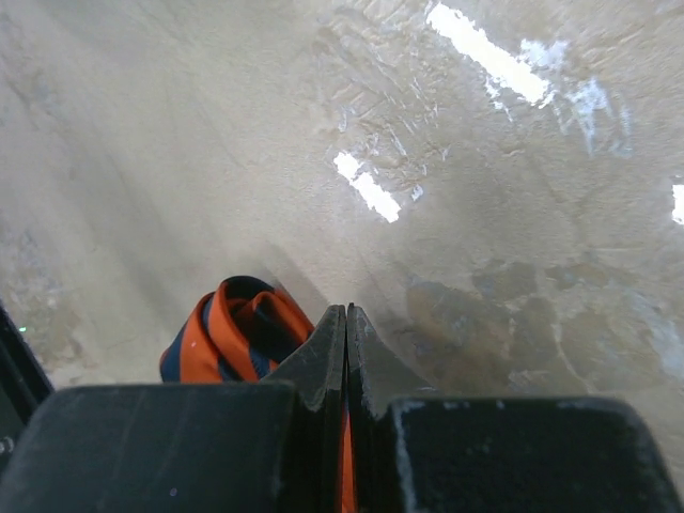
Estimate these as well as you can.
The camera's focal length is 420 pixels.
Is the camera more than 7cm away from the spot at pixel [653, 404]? Yes.
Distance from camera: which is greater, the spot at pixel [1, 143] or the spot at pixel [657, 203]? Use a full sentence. Between the spot at pixel [1, 143] and the spot at pixel [657, 203], the one lying at greater depth is the spot at pixel [1, 143].
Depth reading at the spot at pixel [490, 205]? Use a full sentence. Looking through the camera, the spot at pixel [490, 205] is about 13.7cm away.
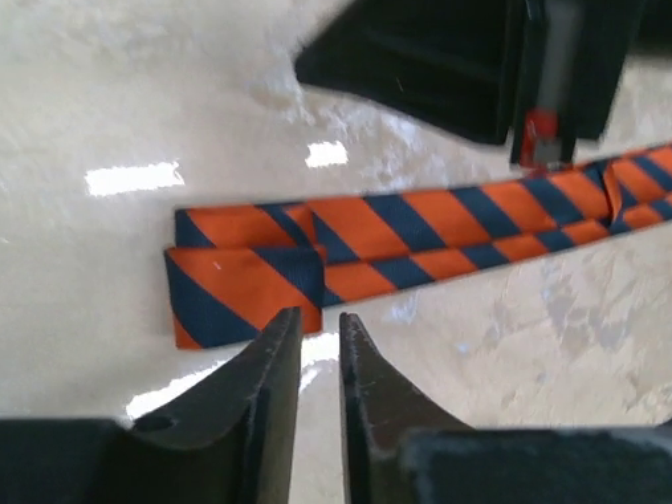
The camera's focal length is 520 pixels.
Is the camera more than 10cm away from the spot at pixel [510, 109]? Yes.
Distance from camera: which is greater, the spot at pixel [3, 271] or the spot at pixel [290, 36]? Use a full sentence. Between the spot at pixel [3, 271] and the spot at pixel [290, 36], the one lying at greater depth is the spot at pixel [290, 36].
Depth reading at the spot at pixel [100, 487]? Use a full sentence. Looking through the camera, the spot at pixel [100, 487] is about 3.4cm away.
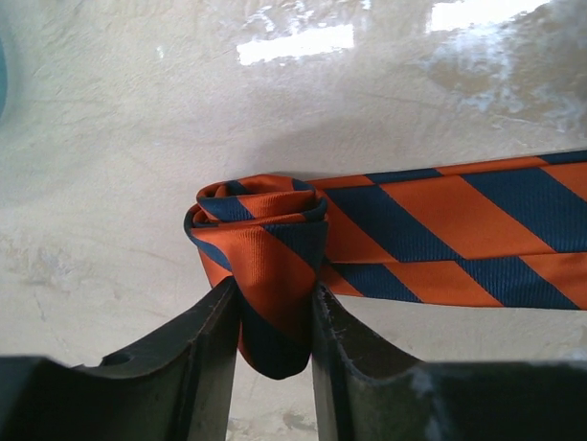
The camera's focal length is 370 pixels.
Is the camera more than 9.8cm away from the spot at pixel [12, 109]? Yes.
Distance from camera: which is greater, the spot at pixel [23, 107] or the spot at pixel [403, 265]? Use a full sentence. Between the spot at pixel [23, 107] and the spot at pixel [403, 265], the one lying at greater depth is the spot at pixel [23, 107].
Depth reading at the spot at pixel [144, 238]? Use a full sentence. Looking through the camera, the spot at pixel [144, 238] is about 22.1cm away.
